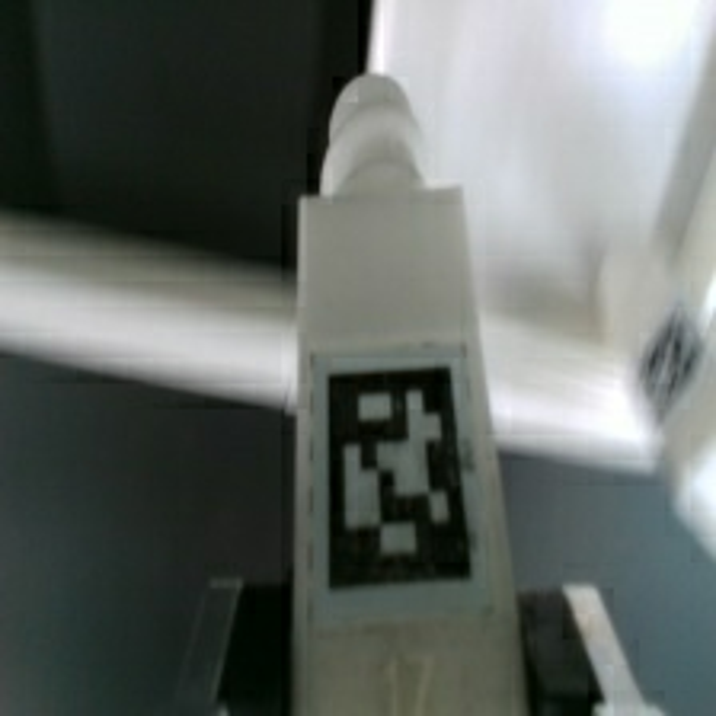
Operator: please estimate depth for the spot at (97, 599)
A. 33.5 centimetres B. 59.2 centimetres
Robot: A. 33.5 centimetres
Operator: Depth estimate for the spot at (177, 129), please.
A. 23.2 centimetres B. 11.8 centimetres
Robot: A. 23.2 centimetres
Operator: Can you tell how far the spot at (615, 155) is from the camera?
A. 13.3 centimetres B. 23.2 centimetres
Robot: B. 23.2 centimetres
Operator: Of the two, the spot at (193, 158) and the spot at (116, 433), which is closest to the camera?
A. the spot at (116, 433) B. the spot at (193, 158)
Robot: B. the spot at (193, 158)
Operator: What depth would a depth sensor at the camera report for the spot at (666, 334)?
A. 42.9 centimetres B. 22.7 centimetres
Robot: B. 22.7 centimetres
